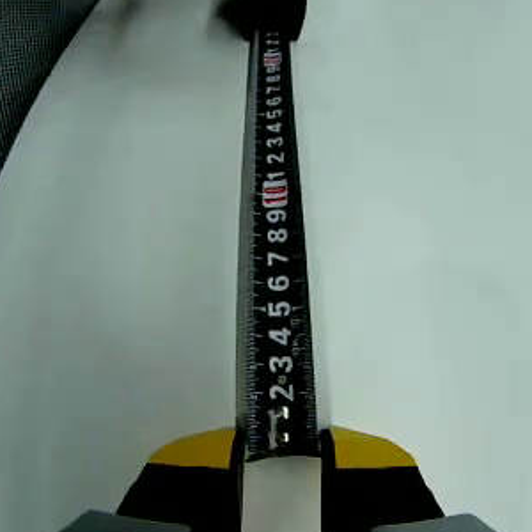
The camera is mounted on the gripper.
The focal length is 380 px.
I'm about to grab the tape measure at [275, 350]. How wide is it?

24 mm

What's the range from the camera to the tape measure at [275, 350]?

118 mm

